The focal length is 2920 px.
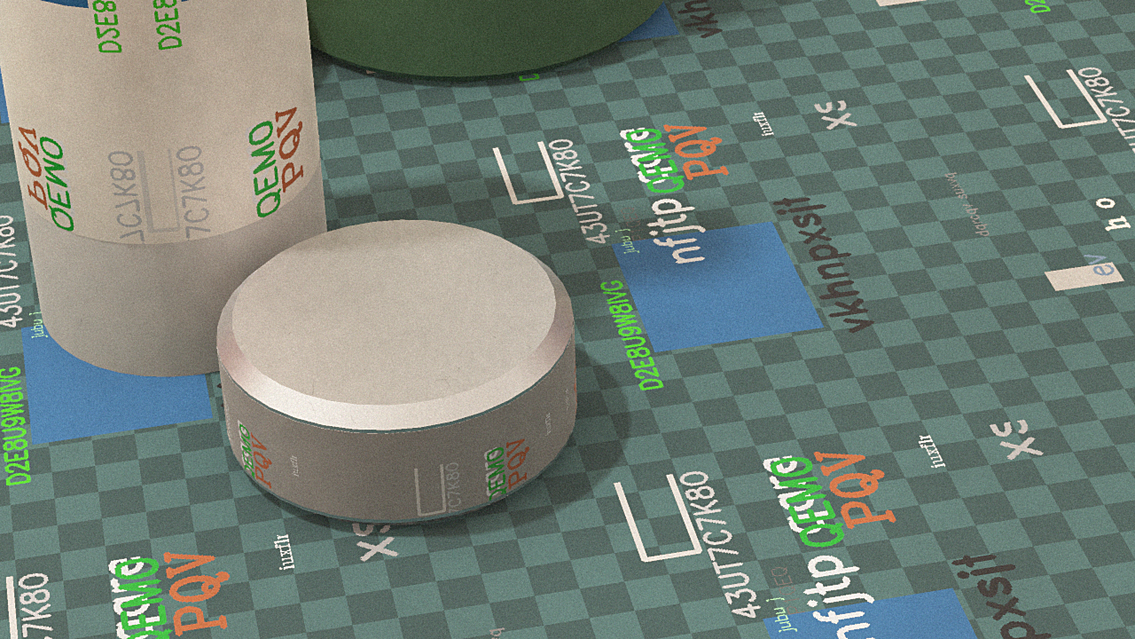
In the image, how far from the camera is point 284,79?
0.707m

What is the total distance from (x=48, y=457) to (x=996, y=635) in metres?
0.232

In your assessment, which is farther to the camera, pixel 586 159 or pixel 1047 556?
pixel 586 159

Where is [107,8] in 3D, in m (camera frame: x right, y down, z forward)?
(-0.106, -0.072, 0.673)

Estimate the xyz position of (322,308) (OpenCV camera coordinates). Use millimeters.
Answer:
(-58, -3, 694)

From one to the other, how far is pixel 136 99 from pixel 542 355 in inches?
4.45

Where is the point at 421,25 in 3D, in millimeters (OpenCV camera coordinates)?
(-42, -84, 835)

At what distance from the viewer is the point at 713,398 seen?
71.9 cm

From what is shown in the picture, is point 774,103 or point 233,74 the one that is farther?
point 774,103

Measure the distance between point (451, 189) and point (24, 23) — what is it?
0.154 meters

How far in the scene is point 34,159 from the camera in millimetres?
712

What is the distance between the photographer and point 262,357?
2.227 ft

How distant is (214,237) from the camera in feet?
2.339

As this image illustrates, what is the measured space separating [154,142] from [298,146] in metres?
0.042

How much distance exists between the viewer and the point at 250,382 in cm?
67.5

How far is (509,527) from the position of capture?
2.232 feet

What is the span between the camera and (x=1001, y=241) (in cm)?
77.2

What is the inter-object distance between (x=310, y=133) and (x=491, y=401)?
10.1cm

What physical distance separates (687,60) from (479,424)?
22.0cm

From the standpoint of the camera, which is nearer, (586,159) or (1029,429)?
(1029,429)

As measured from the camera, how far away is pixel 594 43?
2.795 ft
